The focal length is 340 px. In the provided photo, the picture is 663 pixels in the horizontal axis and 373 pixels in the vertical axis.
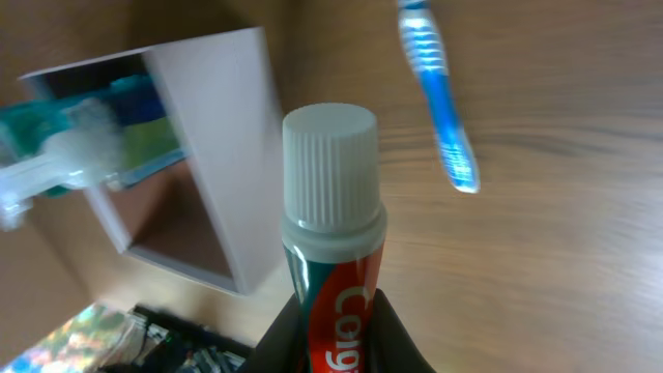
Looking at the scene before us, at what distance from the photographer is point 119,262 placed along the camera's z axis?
27.33 inches

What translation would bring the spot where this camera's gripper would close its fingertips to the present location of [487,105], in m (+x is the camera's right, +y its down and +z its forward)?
(0.093, -0.082, 0.101)

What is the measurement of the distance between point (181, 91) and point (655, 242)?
0.29m

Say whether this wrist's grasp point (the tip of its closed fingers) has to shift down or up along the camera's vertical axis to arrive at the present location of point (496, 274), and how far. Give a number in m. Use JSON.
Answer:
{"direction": "down", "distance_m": 0.031}

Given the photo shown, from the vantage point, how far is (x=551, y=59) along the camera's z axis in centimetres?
17.0

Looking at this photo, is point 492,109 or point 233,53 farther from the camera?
point 233,53

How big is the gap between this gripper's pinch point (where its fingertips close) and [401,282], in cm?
22.4

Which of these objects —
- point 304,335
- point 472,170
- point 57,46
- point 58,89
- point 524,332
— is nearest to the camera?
point 304,335

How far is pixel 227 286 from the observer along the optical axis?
0.28m

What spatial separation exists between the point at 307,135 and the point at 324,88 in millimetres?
203

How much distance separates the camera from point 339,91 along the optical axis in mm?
242

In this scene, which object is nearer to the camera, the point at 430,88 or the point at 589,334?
the point at 430,88

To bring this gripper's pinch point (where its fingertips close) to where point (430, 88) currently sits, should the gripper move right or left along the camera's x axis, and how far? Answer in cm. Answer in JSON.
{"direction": "right", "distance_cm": 6.0}

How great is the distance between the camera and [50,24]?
395 mm

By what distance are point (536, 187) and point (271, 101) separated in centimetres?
19.8

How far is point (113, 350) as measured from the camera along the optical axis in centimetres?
246.7

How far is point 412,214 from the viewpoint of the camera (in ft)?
0.85

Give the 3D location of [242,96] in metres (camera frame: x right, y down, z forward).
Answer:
(-0.062, -0.064, 0.244)

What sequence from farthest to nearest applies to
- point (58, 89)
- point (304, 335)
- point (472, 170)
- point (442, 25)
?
point (58, 89), point (472, 170), point (442, 25), point (304, 335)

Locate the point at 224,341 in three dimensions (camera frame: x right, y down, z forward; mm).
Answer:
(-185, 276, 592)

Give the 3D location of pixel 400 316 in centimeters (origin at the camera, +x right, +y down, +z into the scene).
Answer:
(7.0, 12.7, 32.6)

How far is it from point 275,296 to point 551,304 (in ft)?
1.00

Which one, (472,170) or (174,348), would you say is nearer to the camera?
(472,170)

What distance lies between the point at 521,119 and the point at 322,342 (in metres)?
0.18

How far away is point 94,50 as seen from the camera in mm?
374

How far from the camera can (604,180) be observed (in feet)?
0.60

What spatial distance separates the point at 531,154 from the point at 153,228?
387mm
